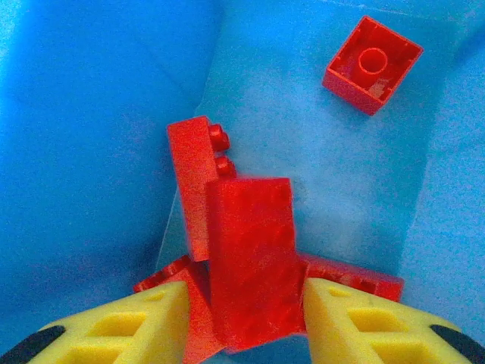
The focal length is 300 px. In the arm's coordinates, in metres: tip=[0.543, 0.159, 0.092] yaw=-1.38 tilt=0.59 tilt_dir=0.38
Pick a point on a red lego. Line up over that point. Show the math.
Red lego: pixel (376, 57)
Where the gripper would land: (248, 291)
Error right in the image ~ 0.058 m
Error up in the image ~ 0.099 m
Image right, in the arm's axes = (cos(yaw), sin(yaw)) = (cos(-1.38), sin(-1.38)) = (0.190, -0.982)
Image up, in the arm's axes = (-sin(yaw), cos(yaw)) = (0.982, 0.190)
Move = error right * image right + error up * image up = 0.058 * (0.190, -0.982) + 0.099 * (0.982, 0.190) = (0.108, -0.038) m
Goal = tip + move = (0.543, 0.159) + (0.108, -0.038) = (0.651, 0.121) m
Distance to move = sqrt(0.108**2 + (-0.038)**2) = 0.114 m
Lined up before moving (within 0.02 m)? 0.114 >= 0.02, so no
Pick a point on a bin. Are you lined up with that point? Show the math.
Bin: pixel (98, 73)
Where the gripper would land: (248, 291)
Error right in the image ~ -0.042 m
Error up in the image ~ 0.068 m
Image right, in the arm's axes = (cos(yaw), sin(yaw)) = (cos(-1.38), sin(-1.38)) = (0.190, -0.982)
Image up, in the arm's axes = (-sin(yaw), cos(yaw)) = (0.982, 0.190)
Move = error right * image right + error up * image up = -0.042 * (0.190, -0.982) + 0.068 * (0.982, 0.190) = (0.059, 0.054) m
Goal = tip + move = (0.543, 0.159) + (0.059, 0.054) = (0.602, 0.213) m
Distance to move = sqrt(0.059**2 + 0.054**2) = 0.080 m
Lined up (within 0.02 m)? 0.080 >= 0.02, so no
